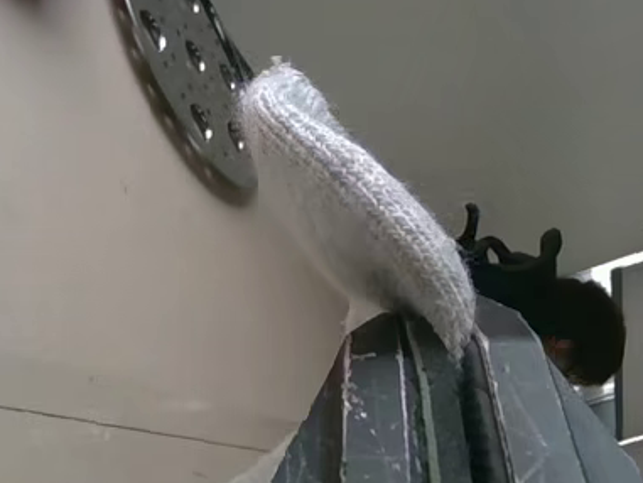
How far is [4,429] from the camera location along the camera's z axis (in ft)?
0.667

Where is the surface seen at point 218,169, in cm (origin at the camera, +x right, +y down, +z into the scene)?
(-6.8, -4.8, 45.5)

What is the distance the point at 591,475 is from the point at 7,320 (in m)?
0.210

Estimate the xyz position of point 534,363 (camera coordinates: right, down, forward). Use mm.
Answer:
(22, 13, 68)

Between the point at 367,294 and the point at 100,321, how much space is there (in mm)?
217

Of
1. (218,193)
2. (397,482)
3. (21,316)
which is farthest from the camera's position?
(218,193)

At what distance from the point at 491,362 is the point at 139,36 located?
0.383 m

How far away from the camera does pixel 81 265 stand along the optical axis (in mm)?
275

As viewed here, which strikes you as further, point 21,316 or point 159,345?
point 159,345

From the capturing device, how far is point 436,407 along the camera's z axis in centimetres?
6.6

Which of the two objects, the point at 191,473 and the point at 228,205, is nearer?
the point at 191,473

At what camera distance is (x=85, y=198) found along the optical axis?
0.296m

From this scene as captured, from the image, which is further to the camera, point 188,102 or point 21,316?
point 188,102

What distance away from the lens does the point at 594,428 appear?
0.063 metres

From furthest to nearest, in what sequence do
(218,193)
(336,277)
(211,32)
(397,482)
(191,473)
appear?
(211,32), (218,193), (191,473), (336,277), (397,482)

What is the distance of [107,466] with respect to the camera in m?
0.241

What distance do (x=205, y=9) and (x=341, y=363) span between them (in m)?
0.544

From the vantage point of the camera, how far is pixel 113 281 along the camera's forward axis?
11.51 inches

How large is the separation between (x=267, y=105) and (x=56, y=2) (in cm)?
30.3

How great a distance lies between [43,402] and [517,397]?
0.200 metres

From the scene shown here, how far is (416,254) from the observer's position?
0.237 ft

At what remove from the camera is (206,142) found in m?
0.446

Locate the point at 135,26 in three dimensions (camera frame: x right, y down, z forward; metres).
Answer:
(-0.108, -0.126, 0.406)
